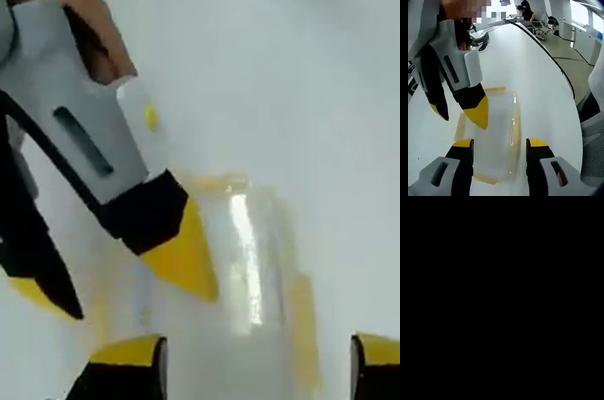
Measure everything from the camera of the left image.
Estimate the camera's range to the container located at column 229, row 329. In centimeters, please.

Approximately 20.8 centimeters.

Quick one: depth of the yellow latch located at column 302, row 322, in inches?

The yellow latch located at column 302, row 322 sits about 7.9 inches away.

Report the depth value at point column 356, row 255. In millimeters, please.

It's roughly 213 millimeters from the lens.

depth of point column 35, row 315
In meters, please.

That's 0.235 meters.

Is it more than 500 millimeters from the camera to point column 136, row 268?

no

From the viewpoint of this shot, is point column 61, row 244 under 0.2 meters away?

no

